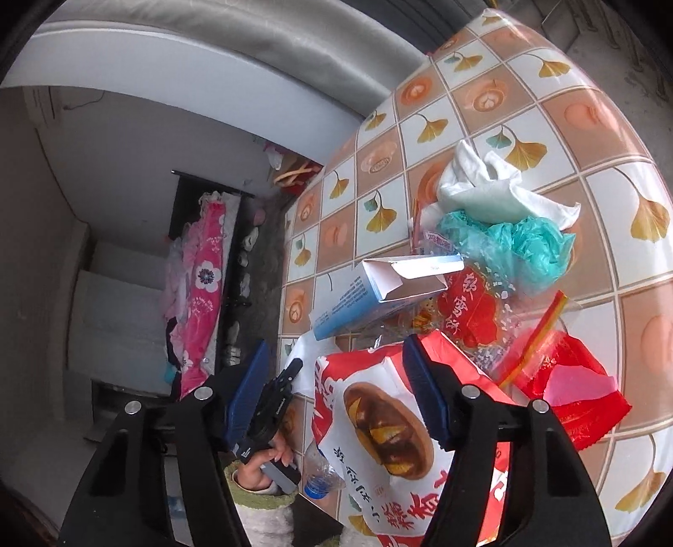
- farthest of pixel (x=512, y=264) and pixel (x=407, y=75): Pixel (x=407, y=75).
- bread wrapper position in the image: (x=379, y=425)
